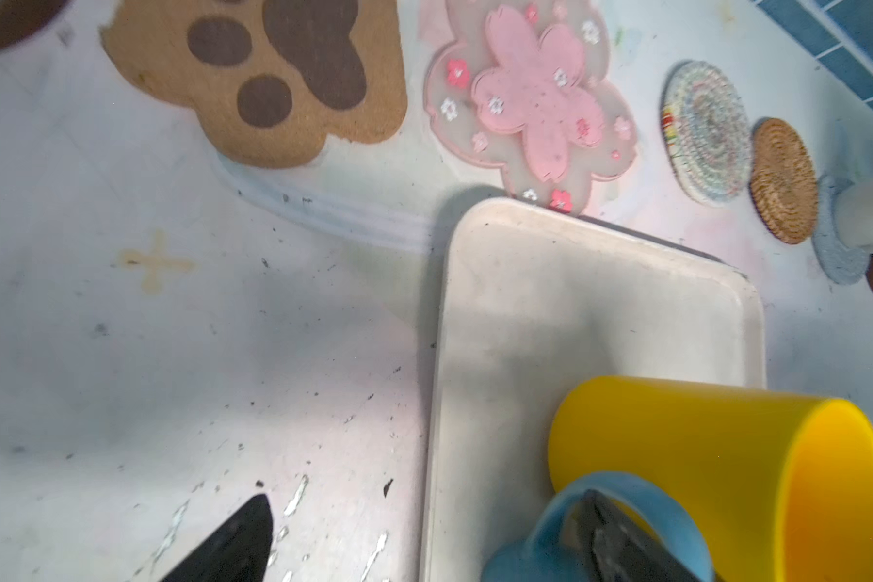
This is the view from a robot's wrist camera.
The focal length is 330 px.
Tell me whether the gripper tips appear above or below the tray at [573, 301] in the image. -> below
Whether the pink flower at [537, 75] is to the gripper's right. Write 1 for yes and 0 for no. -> 1
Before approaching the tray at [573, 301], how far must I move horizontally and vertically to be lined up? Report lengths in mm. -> 95 to the right and 3 up
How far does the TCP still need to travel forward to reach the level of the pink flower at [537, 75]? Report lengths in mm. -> 185
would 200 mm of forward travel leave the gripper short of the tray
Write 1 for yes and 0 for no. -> 0
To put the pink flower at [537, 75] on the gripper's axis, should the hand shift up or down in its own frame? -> up
